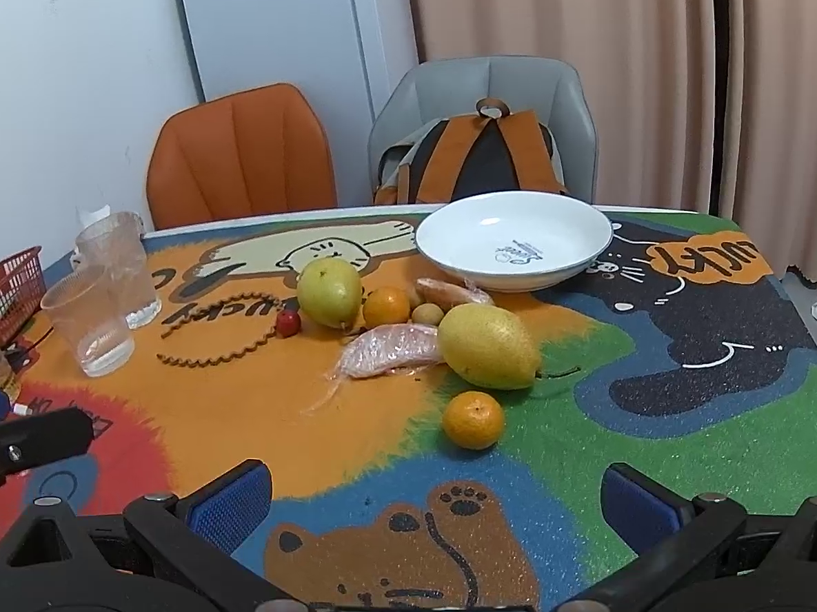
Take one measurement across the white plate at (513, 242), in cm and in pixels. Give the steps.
Real size ≈ 19.6 cm
Edge pixels: (416, 241), (609, 241)
Size in pixels = 609 - 416 = 193 px
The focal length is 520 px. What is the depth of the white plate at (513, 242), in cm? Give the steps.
Distance = focal length * real size / size in pixels = 520 * 19.6 / 193 = 52.8 cm
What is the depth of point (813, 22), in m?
1.061
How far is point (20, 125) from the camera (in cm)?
68.2
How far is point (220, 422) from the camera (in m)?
0.390
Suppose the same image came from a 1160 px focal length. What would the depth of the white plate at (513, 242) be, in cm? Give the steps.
Distance = focal length * real size / size in pixels = 1160 * 19.6 / 193 = 117.8 cm
